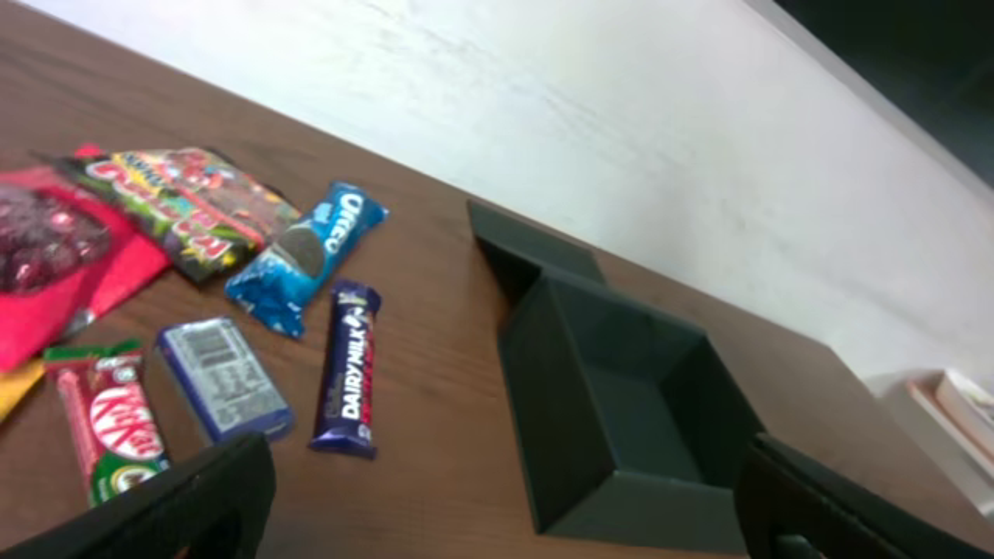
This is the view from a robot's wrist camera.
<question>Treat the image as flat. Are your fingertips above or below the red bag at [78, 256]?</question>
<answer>Below.</answer>
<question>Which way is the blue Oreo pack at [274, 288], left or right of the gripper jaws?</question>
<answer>Left.</answer>
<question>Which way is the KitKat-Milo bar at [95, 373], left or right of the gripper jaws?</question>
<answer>Left.</answer>
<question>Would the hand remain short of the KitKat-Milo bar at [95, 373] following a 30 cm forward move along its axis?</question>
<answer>No.</answer>
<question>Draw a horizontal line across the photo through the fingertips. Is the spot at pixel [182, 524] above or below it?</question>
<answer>Below.</answer>
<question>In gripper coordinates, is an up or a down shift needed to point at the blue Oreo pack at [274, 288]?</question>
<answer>Down.</answer>
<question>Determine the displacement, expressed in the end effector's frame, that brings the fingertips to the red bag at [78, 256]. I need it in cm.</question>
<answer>22.2 cm to the left, 3.3 cm down, 17.0 cm forward.</answer>
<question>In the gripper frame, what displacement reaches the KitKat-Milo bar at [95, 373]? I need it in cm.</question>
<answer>19.2 cm to the left, 7.2 cm down, 12.2 cm forward.</answer>
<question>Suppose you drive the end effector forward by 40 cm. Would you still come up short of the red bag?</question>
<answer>No.</answer>
